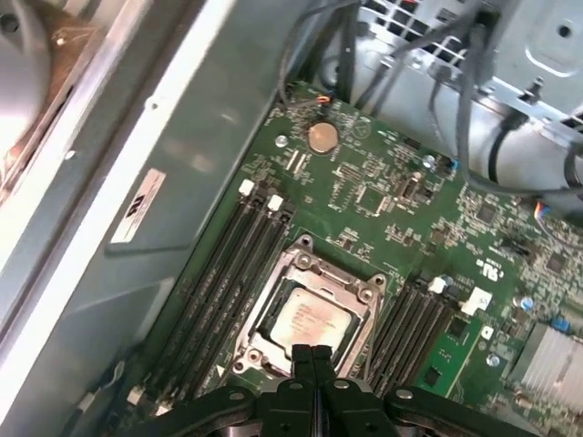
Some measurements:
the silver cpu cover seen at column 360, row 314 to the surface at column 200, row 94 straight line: 6.6 inches
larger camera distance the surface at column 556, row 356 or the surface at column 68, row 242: the surface at column 556, row 356
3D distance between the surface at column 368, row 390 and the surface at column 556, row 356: 7.7 inches
